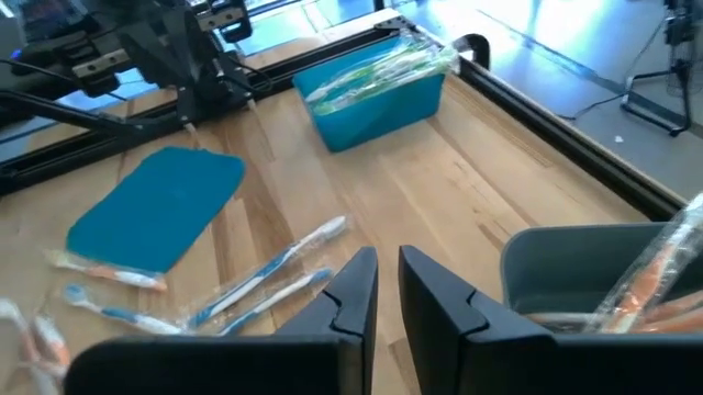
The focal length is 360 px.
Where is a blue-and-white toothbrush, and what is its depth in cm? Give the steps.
Position in the image: (333, 228)
Endpoints: (187, 323), (345, 219)
Size in pixels = √((345 − 187)² + (323 − 219)²) = 189 px
Physical size ≈ 18.5 cm
Depth = focal length × physical size / size in pixels = 360 × 18.5 / 189 = 35.2 cm
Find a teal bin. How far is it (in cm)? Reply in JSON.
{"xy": [357, 124], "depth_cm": 45.7}
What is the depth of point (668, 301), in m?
0.251
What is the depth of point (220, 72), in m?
0.578
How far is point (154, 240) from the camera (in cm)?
42.6
